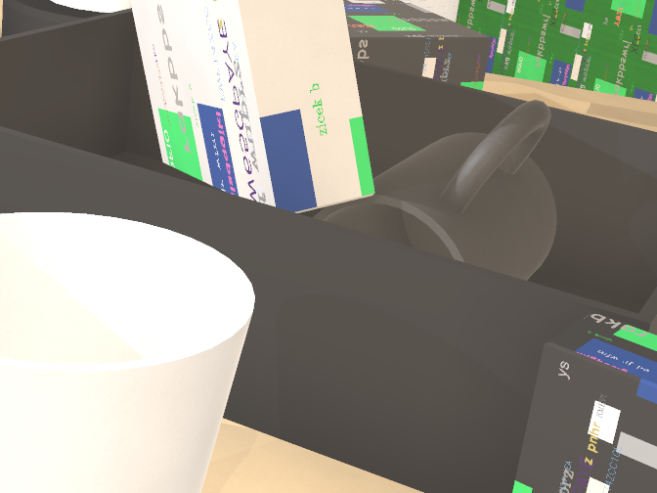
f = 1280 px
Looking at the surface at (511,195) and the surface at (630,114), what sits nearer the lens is the surface at (511,195).
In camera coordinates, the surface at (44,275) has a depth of thirty-three centimetres.
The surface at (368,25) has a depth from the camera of sixty-nine centimetres.
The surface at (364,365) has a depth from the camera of thirty-nine centimetres.
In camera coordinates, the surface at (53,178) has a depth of forty-two centimetres.
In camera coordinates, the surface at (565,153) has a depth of fifty-five centimetres.
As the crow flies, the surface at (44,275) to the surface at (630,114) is sixty centimetres.
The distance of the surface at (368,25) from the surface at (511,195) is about twenty-four centimetres.
